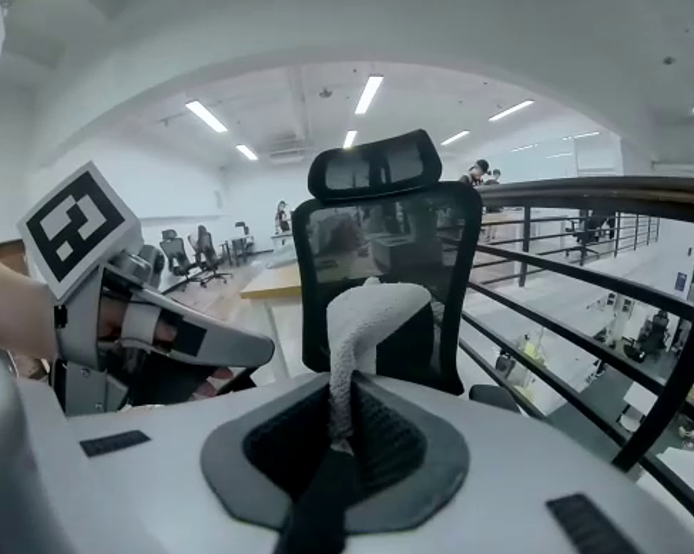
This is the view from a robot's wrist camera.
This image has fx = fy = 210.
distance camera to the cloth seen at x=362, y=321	0.4 feet.
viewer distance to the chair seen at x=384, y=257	1.8 feet.
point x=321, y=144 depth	16.1 feet.
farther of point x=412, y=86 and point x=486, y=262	Point x=412, y=86.
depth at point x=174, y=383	0.4 feet.
